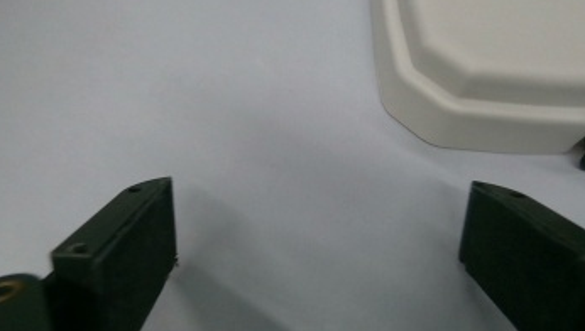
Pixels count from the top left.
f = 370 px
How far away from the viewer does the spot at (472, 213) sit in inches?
3.4 inches
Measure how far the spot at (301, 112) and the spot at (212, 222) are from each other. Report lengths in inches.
1.9 inches
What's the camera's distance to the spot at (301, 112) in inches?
5.1 inches
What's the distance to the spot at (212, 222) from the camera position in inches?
4.4 inches
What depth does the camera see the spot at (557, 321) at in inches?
2.5 inches
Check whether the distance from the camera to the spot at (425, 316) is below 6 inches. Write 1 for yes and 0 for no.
1
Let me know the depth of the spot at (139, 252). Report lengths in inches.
2.9 inches
